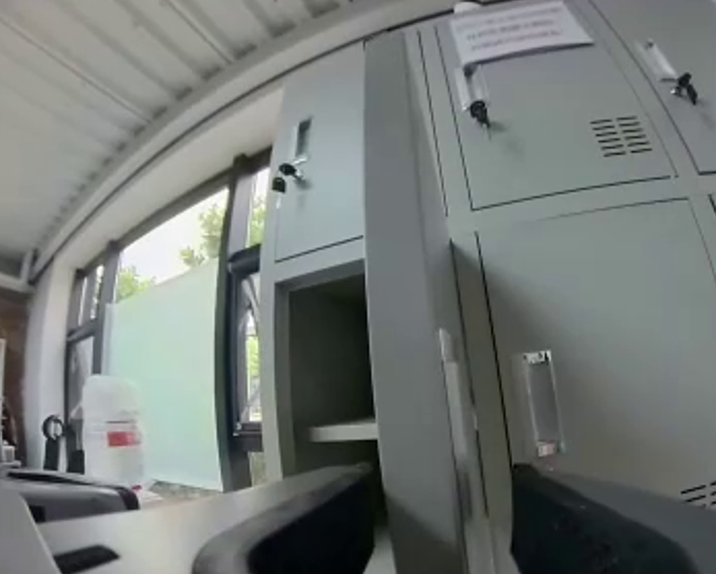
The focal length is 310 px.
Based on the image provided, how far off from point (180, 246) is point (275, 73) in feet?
4.104

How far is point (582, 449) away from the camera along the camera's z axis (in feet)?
0.723

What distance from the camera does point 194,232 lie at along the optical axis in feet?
6.687

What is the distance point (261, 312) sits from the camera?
461 mm

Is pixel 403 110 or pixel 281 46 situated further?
pixel 281 46

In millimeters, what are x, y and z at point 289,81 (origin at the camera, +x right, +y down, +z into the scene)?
(-161, -428, 619)

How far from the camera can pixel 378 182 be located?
0.109 metres

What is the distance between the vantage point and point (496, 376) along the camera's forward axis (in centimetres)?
28.3

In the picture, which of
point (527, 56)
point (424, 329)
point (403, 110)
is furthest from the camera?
point (527, 56)

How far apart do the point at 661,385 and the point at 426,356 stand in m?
0.294

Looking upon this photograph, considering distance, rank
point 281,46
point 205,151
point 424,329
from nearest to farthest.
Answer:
point 424,329, point 281,46, point 205,151

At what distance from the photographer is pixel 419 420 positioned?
0.272ft

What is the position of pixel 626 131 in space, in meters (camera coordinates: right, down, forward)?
(0.316, -0.207, 0.274)

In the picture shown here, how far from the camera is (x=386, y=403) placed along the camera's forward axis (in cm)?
8.9

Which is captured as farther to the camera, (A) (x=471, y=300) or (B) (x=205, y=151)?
(B) (x=205, y=151)

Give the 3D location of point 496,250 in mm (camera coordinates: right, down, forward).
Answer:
(149, -42, 318)

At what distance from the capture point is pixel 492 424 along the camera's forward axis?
0.272 metres

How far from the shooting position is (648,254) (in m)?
0.232

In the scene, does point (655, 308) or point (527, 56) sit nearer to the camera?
point (655, 308)

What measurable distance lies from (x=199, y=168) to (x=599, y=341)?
2.248 meters

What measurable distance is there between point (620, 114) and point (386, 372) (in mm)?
448

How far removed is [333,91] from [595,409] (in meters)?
0.627

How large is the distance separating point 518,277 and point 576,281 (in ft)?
0.203
